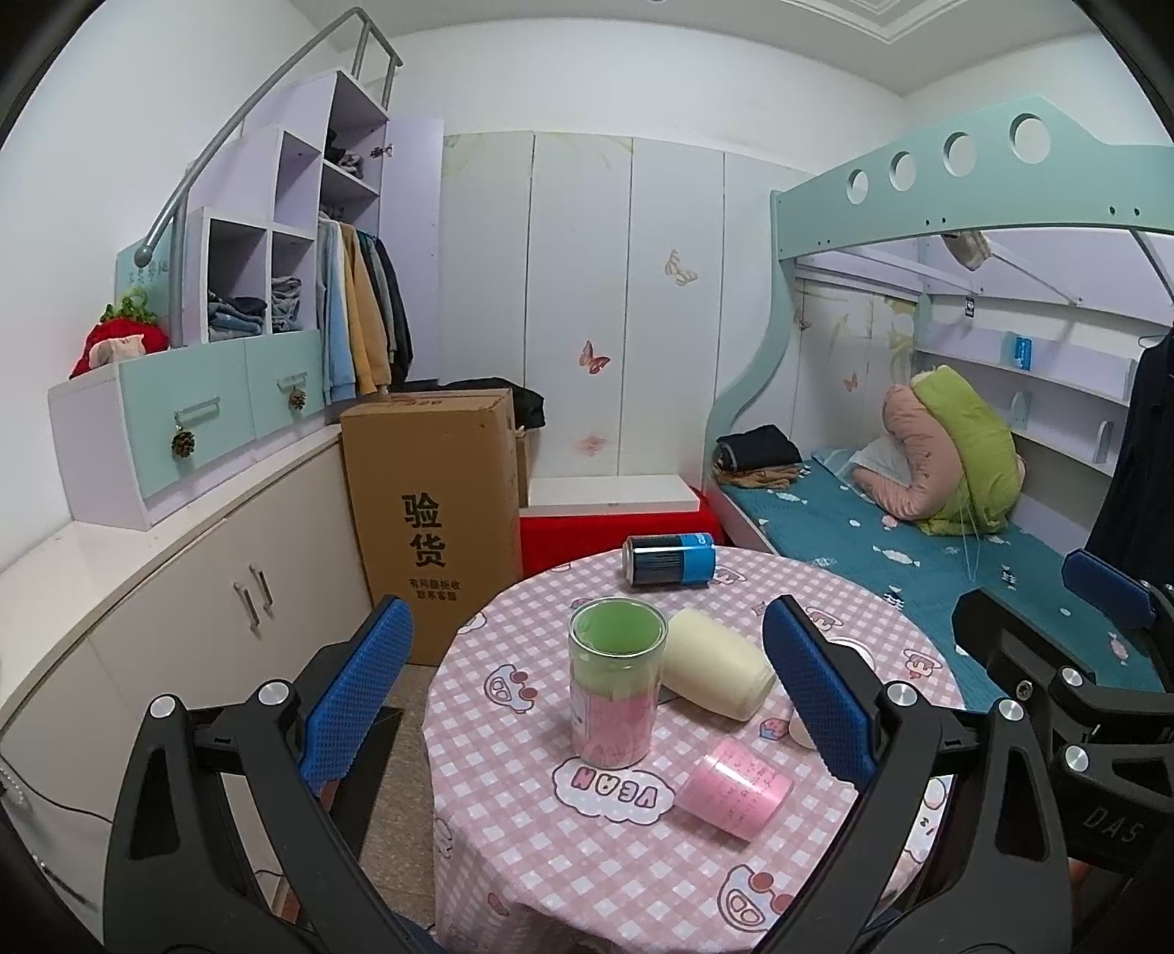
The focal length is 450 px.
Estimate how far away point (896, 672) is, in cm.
37.4
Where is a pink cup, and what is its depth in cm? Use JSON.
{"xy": [731, 789], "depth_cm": 23.4}
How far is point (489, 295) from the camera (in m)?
1.65
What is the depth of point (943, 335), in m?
1.63
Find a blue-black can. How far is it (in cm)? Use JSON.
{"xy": [679, 558], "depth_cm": 54.9}
